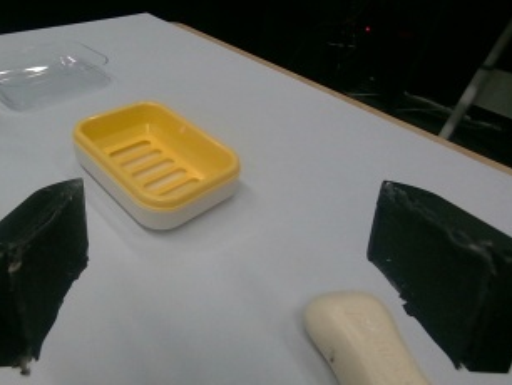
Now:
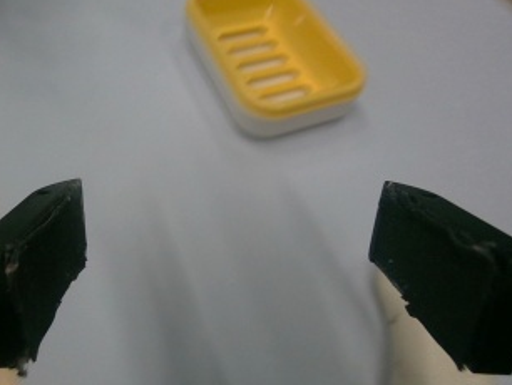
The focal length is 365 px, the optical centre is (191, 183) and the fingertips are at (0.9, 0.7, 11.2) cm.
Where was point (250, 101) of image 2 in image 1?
[150, 199]
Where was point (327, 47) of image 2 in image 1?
[202, 143]
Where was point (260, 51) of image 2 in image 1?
[148, 159]
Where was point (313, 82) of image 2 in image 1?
[200, 173]
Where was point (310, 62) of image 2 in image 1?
[193, 159]
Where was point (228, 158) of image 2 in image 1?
[143, 256]
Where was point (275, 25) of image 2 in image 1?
[155, 138]
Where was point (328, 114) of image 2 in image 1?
[221, 195]
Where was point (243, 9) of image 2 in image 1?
[125, 129]
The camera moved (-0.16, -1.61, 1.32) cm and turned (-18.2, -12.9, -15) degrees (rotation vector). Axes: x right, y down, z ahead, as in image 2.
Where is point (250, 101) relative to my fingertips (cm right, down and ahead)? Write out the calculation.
Same point in image 1: (150, 199)
Lens distortion: small
Without the rotation = (150, 199) rotated by (18.2, 12.9, 15) degrees = (245, 81)
Disparity in y = 81 − 101 = -20 px
Pixels from centre = 81 − 183 = -102 px
Depth = (focal length × move down − pixels from centre × move ahead) / disparity = (365 × (-1.61) − (-102) × 1.32) / (-20) = (-587.65 − (-134.64)) / (-20) = -453.01 / (-20) = 22.7 cm
Right of the camera = (x − centre x) × depth / focal length = (250 − 191) × 22.7 / 365 = 3.7 cm
Down from the camera = (y − centre y) × depth / focal length = (101 − 183) × 22.7 / 365 = -5.1 cm
From the fingertips = (right, down, depth) − fingertips = (3.7, -5.1, 22.7) − (0.9, 0.7, 11.2) = (2.8, -5.8, 11.5) cm
If I closed now, would that point be between the fingertips? no
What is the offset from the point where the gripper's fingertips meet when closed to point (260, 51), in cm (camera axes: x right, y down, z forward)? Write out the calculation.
Same point in image 1: (148, 159)
Lens distortion: small, but there's too little parallax to triangulate reliably
Estimated depth ≈ 29.0 cm
Right of the camera = (x − centre x) × depth / focal length = (260 − 191) × 29.0 / 365 = 5.5 cm
Down from the camera = (y − centre y) × depth / focal length = (51 − 183) × 29.0 / 365 = -10.5 cm
From the fingertips = (right, down, depth) − fingertips = (5.5, -10.5, 29.0) − (0.9, 0.7, 11.2) = (4.6, -11.2, 17.8) cm
If I closed now, would that point be between the fingertips? no
